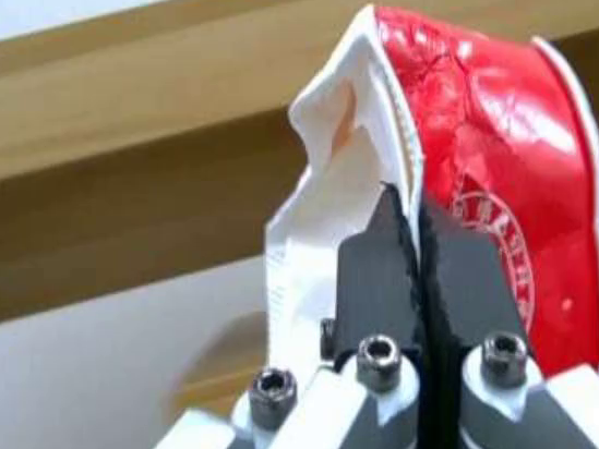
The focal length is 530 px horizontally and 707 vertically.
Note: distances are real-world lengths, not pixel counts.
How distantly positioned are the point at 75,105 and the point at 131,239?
36.7 centimetres

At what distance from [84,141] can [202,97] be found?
0.12m

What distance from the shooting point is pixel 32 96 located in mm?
542

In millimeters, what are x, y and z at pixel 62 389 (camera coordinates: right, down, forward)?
(-501, 266, 1193)

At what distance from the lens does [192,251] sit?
2.913 feet

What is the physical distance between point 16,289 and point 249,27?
59.2cm

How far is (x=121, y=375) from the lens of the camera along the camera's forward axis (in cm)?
118.1

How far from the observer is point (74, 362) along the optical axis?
119.1cm

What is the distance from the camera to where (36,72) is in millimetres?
540

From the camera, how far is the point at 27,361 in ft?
3.94

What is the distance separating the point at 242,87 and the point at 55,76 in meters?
0.18

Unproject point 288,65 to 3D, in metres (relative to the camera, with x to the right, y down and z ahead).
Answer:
(-0.009, -0.117, 0.526)

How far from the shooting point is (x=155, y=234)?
889 millimetres

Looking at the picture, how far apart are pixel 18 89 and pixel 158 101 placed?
0.13 m

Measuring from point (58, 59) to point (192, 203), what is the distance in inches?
14.19

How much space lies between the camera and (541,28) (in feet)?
1.65

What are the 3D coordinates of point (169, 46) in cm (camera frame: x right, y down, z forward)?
(-12.5, -13.1, 53.5)

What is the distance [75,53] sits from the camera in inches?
21.25
